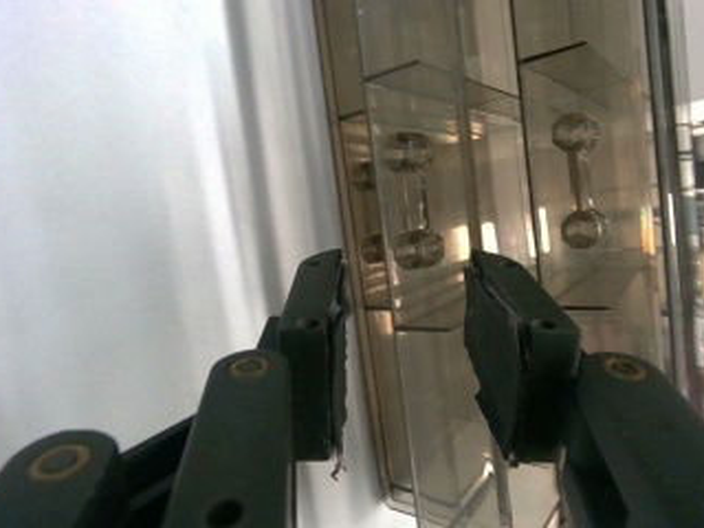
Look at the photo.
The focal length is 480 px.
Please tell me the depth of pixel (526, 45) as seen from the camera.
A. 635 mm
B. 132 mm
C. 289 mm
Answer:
B.
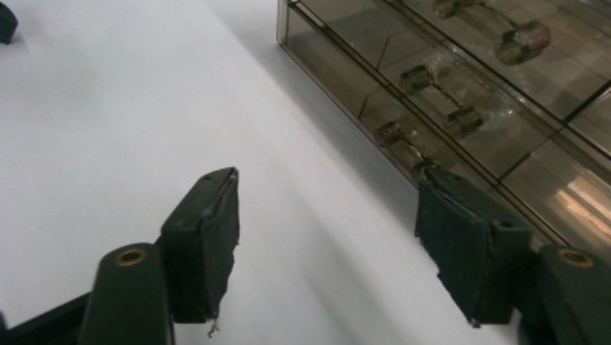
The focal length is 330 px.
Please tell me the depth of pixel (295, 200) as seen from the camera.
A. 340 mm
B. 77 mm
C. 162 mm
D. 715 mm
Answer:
C.
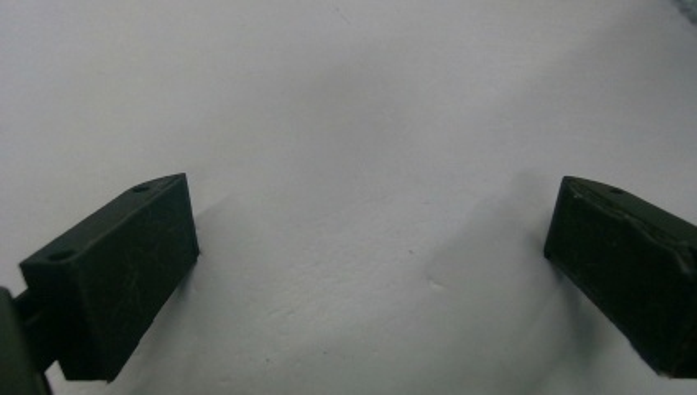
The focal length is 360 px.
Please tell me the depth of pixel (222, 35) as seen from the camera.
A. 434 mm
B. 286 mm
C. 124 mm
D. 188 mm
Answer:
C.
